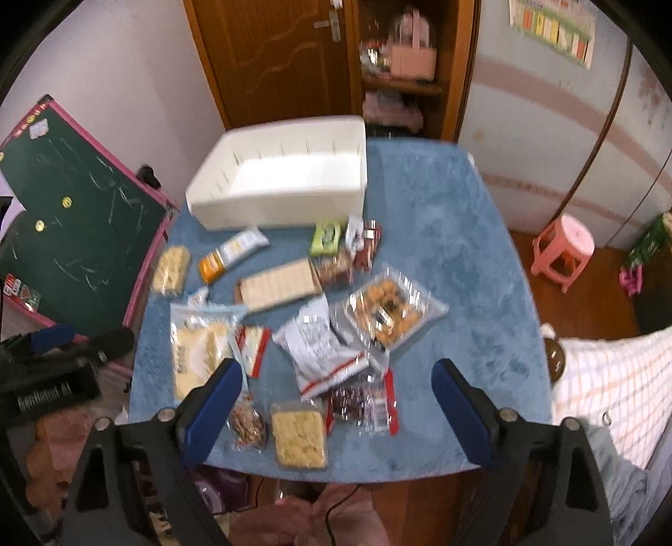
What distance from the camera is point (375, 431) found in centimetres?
30.0

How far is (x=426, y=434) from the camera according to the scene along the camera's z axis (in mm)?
296

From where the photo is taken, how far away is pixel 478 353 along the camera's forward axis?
34.9 centimetres

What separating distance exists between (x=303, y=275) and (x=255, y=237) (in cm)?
12.4

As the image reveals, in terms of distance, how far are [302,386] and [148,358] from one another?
0.889 feet

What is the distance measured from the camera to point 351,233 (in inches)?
15.95

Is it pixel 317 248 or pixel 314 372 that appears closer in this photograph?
pixel 314 372

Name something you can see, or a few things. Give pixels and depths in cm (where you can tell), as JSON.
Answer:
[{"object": "long cracker pack", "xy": [276, 286], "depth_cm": 38.0}, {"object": "empty white bin", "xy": [285, 180], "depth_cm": 52.2}, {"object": "wooden door", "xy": [276, 55]}, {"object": "orange bar", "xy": [231, 254], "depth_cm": 41.0}, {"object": "pink stool", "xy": [563, 248]}, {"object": "blue-clothed table", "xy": [441, 234], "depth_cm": 46.1}]

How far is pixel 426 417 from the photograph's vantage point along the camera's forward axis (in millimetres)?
307

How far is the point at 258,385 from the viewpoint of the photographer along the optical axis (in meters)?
0.326

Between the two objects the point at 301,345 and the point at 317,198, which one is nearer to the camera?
the point at 301,345

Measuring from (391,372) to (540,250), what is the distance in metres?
1.407

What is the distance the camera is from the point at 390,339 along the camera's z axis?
331mm

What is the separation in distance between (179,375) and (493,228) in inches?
25.45

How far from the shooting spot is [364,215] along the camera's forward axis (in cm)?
47.8

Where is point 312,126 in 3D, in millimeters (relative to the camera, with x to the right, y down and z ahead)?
(-54, -361, 487)

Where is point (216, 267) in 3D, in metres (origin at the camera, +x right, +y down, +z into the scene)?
(-0.199, -0.035, 0.395)

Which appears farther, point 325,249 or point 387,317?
point 325,249
